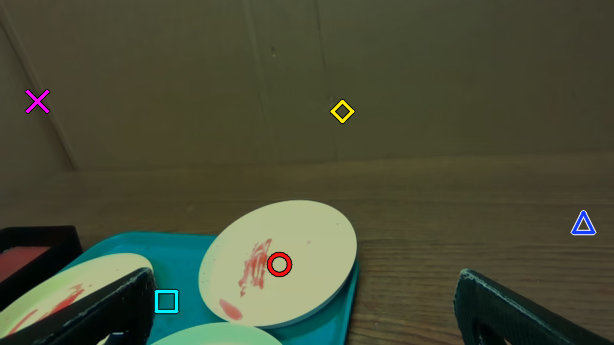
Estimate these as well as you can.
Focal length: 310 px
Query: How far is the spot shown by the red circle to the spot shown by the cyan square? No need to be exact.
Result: Roughly 14 centimeters.
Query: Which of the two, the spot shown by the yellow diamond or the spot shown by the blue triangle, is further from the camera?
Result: The spot shown by the yellow diamond.
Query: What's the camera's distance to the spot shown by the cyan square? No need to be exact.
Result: Roughly 36 centimeters.
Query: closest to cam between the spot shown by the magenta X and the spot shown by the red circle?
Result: The spot shown by the red circle.
